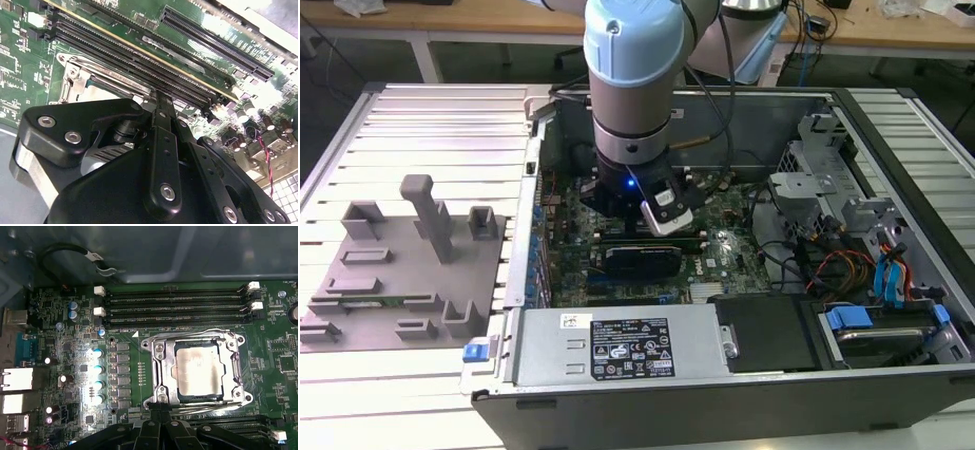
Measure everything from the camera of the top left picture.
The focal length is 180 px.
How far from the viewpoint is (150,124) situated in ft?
0.373

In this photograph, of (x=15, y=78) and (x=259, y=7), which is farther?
(x=15, y=78)

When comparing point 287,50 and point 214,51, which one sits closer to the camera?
point 287,50

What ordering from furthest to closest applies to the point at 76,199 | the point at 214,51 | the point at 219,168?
the point at 214,51
the point at 219,168
the point at 76,199

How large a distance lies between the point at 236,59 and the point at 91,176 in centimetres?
11.8

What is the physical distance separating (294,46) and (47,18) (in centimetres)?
13.8

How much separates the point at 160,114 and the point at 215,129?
0.278 ft

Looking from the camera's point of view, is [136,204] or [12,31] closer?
[136,204]

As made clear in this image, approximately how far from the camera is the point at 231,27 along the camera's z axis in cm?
12.4

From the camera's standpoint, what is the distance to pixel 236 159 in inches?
7.58

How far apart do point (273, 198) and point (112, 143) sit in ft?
0.504

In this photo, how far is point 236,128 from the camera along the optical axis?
0.583 feet

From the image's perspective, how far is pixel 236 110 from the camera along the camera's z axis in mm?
165

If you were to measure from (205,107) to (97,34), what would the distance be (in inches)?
4.13

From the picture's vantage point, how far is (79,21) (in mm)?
128

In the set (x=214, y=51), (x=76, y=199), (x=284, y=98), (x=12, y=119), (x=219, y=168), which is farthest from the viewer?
(x=12, y=119)

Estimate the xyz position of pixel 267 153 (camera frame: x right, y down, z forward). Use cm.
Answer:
(10.0, 3.6, 15.4)

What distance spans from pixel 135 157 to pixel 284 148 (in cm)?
15.4

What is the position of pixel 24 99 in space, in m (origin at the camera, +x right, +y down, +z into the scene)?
(-0.127, -0.012, 0.187)

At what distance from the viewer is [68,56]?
0.150m

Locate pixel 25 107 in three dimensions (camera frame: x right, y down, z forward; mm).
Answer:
(-130, -3, 194)

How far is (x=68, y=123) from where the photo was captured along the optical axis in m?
0.075

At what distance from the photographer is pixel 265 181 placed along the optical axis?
172 mm
